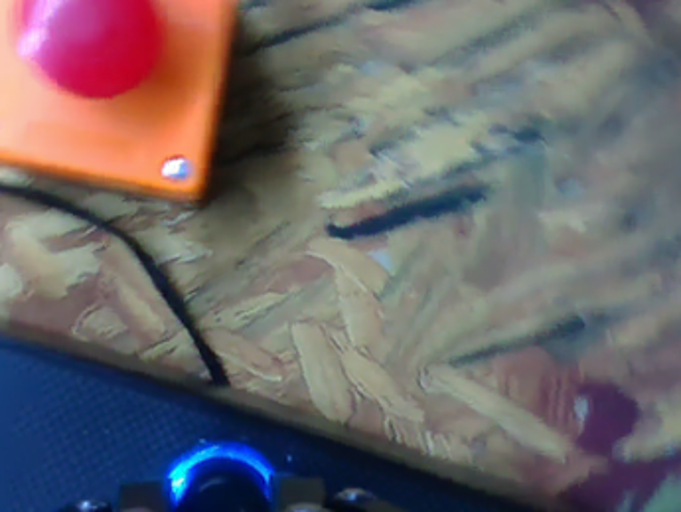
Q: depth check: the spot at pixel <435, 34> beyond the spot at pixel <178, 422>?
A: Yes
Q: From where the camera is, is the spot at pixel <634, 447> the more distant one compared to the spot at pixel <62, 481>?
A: Yes
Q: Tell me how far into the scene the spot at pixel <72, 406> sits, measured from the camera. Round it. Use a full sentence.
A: The distance between the lens and the spot at pixel <72, 406> is 26 cm.
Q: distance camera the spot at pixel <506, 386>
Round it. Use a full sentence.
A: From the look of it, the spot at pixel <506, 386> is 33 cm from the camera.
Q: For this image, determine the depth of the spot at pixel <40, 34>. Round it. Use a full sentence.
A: The scene depth at the spot at pixel <40, 34> is 23 cm.
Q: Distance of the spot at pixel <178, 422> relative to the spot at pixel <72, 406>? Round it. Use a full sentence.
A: As the crow flies, the spot at pixel <72, 406> to the spot at pixel <178, 422> is 3 cm.
